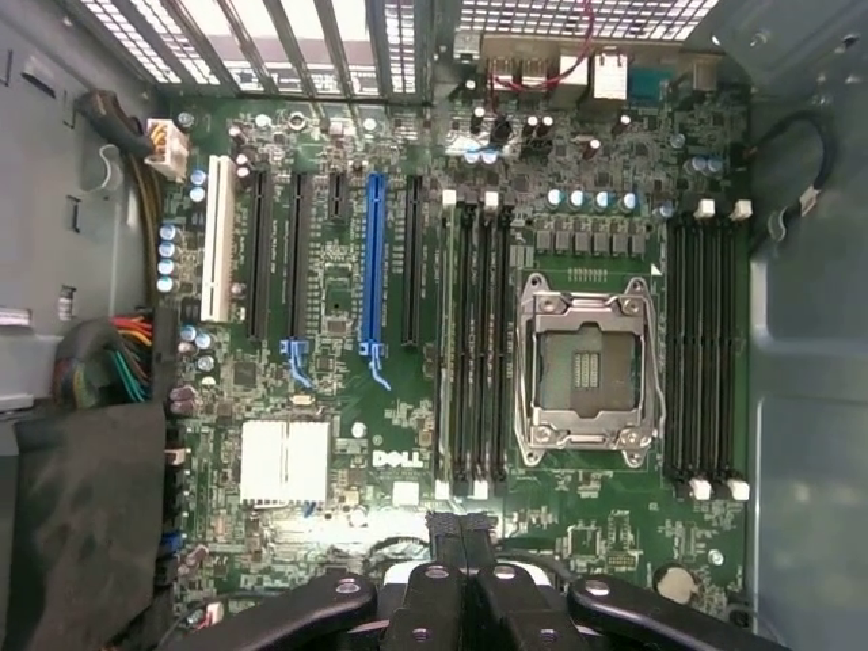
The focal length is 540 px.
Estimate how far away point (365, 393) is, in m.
0.287
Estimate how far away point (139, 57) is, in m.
0.254
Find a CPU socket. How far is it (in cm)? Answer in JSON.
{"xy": [589, 392], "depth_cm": 28.8}
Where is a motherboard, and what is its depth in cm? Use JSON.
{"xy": [459, 305], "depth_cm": 28.9}
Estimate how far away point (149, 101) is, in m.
0.283
